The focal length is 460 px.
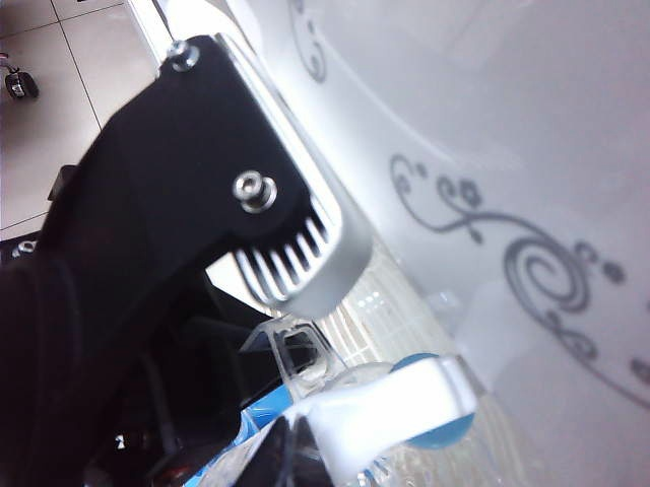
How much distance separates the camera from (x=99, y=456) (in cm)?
11.2

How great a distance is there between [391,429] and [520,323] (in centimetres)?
4.3

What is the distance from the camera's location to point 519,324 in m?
0.071

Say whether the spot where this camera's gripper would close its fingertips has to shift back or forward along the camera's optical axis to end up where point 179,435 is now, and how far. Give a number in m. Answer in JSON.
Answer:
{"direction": "forward", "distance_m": 0.020}

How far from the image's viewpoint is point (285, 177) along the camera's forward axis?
0.271ft

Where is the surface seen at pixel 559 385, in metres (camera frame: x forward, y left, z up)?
(0.070, -0.034, -0.021)

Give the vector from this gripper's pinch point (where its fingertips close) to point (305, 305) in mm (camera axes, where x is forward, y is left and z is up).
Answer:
(-3, -4, 24)

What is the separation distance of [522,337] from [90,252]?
95 millimetres

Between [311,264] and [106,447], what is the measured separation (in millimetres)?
73

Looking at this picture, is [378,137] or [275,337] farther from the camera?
[275,337]

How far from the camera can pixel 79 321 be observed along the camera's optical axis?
109 millimetres

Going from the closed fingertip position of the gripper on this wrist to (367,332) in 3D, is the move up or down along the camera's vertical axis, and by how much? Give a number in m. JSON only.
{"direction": "down", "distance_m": 0.029}

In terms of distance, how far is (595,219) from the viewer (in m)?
0.049

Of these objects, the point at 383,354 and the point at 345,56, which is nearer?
the point at 345,56

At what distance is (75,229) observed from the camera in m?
0.115

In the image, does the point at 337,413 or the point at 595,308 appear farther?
the point at 337,413

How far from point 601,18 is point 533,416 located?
0.065 meters

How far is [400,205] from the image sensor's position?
87mm

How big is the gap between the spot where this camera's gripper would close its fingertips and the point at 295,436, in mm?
8

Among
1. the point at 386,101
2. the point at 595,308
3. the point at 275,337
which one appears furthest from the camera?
the point at 275,337

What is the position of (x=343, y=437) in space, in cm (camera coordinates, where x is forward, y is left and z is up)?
(9.7, -0.3, -4.1)

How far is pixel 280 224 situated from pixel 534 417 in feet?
0.182

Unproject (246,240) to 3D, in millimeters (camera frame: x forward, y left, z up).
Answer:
(83, 15, 0)

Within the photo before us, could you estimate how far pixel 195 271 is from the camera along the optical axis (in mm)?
90

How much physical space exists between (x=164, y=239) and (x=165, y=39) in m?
0.465

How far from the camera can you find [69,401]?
0.102 m

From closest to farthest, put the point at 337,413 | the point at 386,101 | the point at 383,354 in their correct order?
the point at 386,101
the point at 337,413
the point at 383,354
